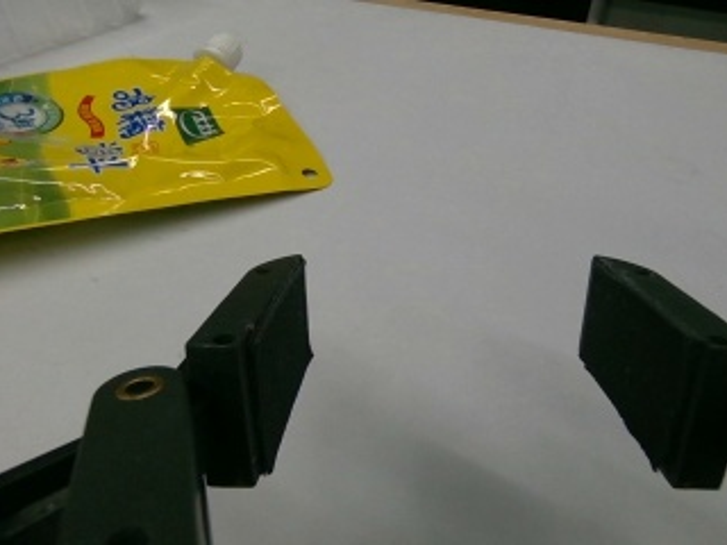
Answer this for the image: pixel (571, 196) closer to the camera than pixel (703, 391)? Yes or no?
no

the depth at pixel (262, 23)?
around 0.382 m

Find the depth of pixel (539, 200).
around 0.200 m

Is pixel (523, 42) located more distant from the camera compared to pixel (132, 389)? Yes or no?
yes

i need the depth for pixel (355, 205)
around 0.205 m

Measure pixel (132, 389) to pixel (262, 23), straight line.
around 0.377 m

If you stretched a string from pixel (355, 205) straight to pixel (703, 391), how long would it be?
around 0.155 m

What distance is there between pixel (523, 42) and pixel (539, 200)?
around 0.189 m

